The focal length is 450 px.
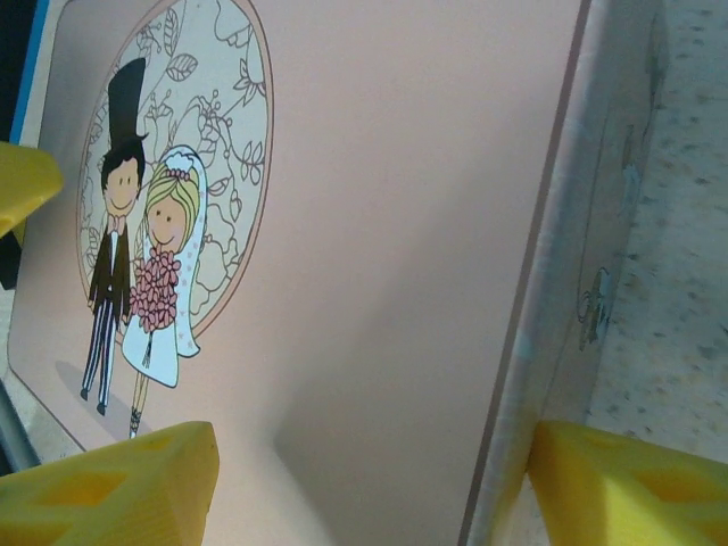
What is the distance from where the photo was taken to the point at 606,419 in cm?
13.5

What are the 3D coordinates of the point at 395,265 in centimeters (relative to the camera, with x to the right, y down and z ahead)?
(0.5, -0.2, 8.2)

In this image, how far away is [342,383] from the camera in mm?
87

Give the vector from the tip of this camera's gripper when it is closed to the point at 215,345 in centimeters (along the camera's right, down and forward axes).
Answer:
(-3.9, -1.8, 1.7)

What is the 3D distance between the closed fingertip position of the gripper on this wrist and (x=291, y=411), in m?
0.02

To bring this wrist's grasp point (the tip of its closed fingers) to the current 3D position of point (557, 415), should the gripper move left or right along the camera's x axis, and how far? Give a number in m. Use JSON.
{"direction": "right", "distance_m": 0.041}

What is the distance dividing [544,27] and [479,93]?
1.3 cm

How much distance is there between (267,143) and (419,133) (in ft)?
0.13

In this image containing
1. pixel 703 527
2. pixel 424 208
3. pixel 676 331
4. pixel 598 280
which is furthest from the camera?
pixel 676 331

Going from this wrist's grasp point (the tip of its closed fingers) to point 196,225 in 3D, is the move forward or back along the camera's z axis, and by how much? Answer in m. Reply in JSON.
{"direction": "forward", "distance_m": 0.027}

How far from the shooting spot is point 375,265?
0.09 meters

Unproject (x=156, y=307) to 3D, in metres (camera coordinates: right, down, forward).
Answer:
(-0.060, 0.009, 0.128)

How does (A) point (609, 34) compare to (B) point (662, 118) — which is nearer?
(A) point (609, 34)

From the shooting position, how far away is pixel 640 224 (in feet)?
0.44

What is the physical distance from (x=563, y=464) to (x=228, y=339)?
7.7cm

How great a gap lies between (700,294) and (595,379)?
37mm

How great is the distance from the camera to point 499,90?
7.3 centimetres

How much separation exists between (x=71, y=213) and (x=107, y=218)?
0.116 ft

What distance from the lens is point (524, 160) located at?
0.07m

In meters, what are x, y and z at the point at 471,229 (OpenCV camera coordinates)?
(0.018, -0.008, 0.074)

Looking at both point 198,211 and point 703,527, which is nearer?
point 703,527

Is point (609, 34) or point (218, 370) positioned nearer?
point (609, 34)

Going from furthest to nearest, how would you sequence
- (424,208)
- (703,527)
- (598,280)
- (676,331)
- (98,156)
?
(98,156), (676,331), (598,280), (424,208), (703,527)

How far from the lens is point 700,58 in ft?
0.42

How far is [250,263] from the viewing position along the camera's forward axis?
10.4 cm

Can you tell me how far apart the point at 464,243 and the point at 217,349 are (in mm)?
68

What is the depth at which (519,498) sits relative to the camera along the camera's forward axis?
3.30 inches
